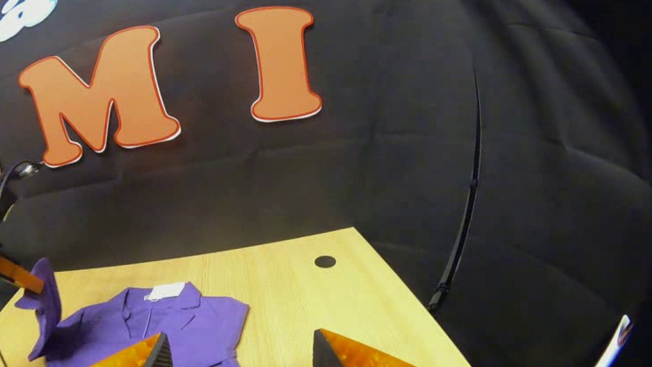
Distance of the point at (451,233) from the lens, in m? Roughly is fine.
about 0.87 meters
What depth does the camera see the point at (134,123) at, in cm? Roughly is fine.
about 49 centimeters
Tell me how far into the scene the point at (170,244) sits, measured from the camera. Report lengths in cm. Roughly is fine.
about 68 centimeters
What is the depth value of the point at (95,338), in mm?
about 349 millimeters
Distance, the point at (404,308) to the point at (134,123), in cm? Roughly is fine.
about 71 centimeters
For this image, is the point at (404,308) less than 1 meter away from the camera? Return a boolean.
true
